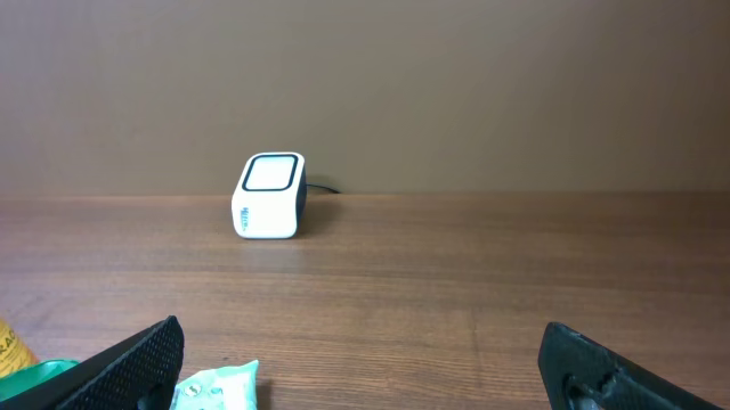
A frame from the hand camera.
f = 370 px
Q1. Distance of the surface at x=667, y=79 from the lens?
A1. 527 millimeters.

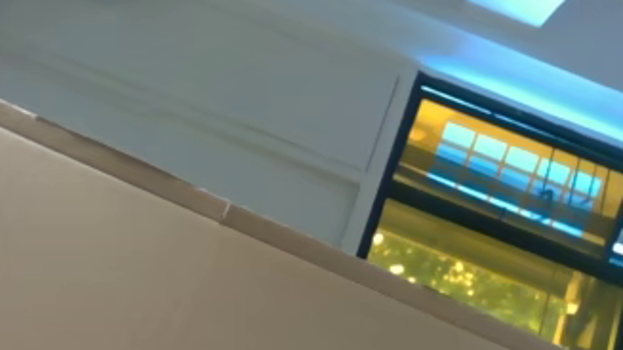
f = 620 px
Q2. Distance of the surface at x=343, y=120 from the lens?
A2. 2845 millimeters.

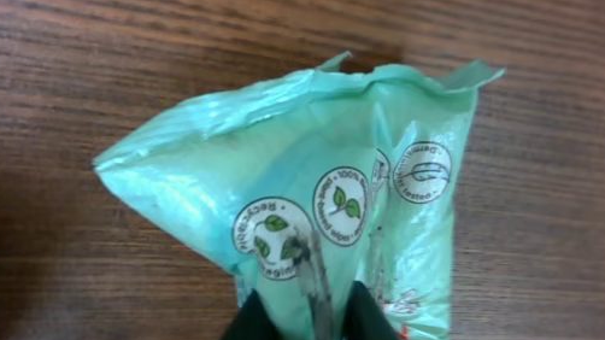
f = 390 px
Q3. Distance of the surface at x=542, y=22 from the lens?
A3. 110 millimeters.

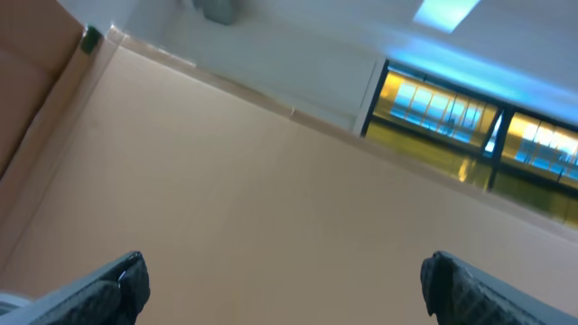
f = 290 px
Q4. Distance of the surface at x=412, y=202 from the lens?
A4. 753 millimeters.

